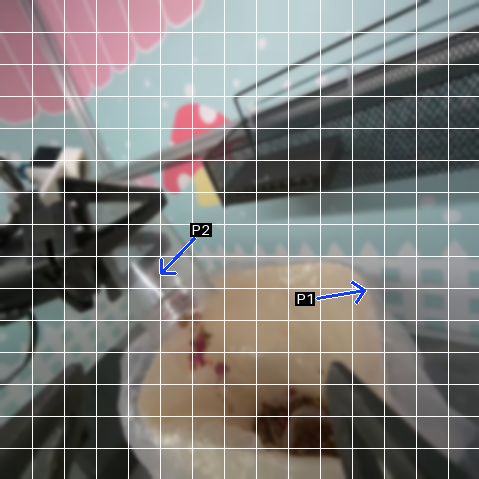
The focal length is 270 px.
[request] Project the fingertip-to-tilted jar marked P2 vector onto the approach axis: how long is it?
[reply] About 0.11 m.
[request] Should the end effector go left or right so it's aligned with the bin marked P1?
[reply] My answer: right.
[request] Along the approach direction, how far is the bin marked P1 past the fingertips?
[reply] 0.15 m along the approach axis.
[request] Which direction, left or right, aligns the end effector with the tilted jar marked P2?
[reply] Left for the tilted jar marked P2.
